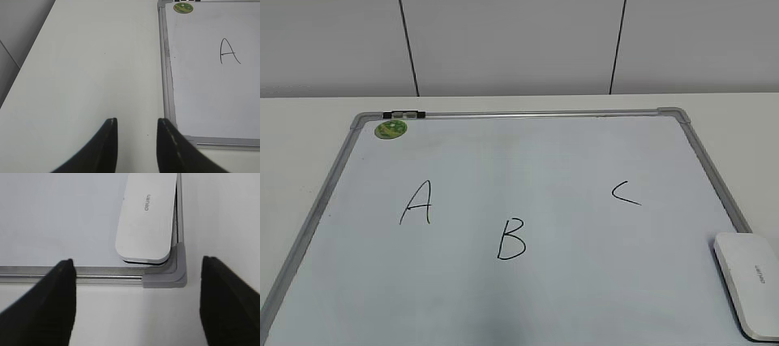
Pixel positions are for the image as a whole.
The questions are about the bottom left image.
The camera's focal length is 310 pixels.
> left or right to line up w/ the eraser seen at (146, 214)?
right
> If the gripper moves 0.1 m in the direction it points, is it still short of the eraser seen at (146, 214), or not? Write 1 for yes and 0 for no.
1
